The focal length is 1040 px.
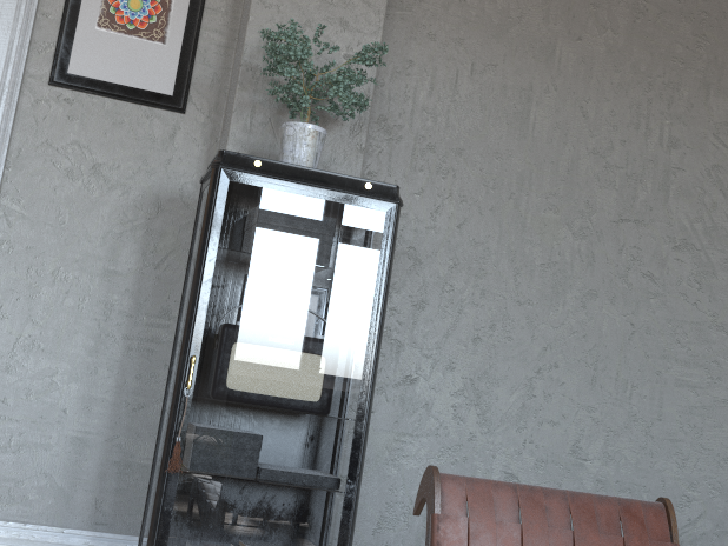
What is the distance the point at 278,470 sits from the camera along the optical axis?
2.93 meters

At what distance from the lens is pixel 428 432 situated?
12.2 feet

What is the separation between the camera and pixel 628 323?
396 centimetres

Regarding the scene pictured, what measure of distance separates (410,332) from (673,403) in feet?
3.53

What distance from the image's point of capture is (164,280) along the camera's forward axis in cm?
350

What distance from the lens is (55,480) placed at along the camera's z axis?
3354 mm

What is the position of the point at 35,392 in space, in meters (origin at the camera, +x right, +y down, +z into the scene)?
(-1.06, 0.38, 3.36)

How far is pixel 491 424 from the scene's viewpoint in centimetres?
377

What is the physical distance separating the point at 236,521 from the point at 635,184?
6.79ft

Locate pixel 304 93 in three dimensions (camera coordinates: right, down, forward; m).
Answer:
(-0.19, -0.58, 3.32)

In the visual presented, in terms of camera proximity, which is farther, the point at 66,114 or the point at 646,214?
the point at 646,214

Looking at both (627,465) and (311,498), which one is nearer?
(311,498)

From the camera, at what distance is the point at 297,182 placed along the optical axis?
301cm

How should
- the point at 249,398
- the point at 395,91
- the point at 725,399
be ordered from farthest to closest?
the point at 725,399, the point at 395,91, the point at 249,398

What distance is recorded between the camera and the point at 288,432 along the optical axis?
9.66 feet

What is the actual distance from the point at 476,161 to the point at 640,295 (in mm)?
818

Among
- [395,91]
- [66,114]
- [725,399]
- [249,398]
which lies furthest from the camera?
[725,399]

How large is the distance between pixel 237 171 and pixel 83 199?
750 mm

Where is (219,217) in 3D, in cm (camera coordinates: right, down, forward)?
(-41, -16, 294)

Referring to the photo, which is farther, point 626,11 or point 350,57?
point 626,11

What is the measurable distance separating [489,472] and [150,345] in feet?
4.21

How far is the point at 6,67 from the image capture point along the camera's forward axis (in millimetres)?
3392

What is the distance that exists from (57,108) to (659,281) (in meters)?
2.30
